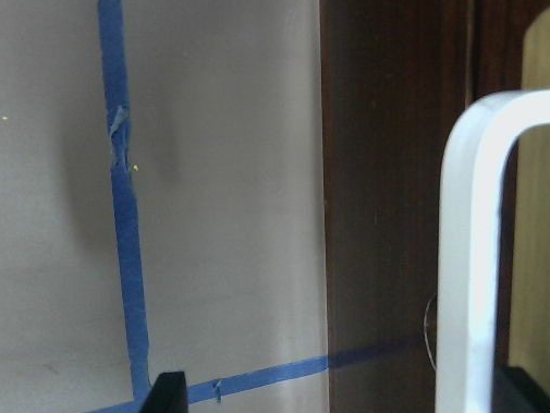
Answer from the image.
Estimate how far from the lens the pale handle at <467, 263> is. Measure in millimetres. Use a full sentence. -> The pale handle at <467, 263> lies at roughly 115 millimetres from the camera.
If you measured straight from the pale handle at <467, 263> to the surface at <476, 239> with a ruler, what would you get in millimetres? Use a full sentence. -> The pale handle at <467, 263> and the surface at <476, 239> sit about 6 millimetres from each other.
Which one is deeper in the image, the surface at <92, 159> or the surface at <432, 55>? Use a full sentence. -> As for the surface at <432, 55> and the surface at <92, 159>, the farther away is the surface at <92, 159>.
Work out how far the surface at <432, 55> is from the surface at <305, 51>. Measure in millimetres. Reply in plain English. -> Straight-line distance, the surface at <432, 55> to the surface at <305, 51>: 97 millimetres.
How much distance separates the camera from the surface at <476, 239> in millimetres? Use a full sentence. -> Looking through the camera, the surface at <476, 239> is about 113 millimetres away.
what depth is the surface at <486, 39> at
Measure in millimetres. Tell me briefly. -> The scene depth at the surface at <486, 39> is 148 millimetres.
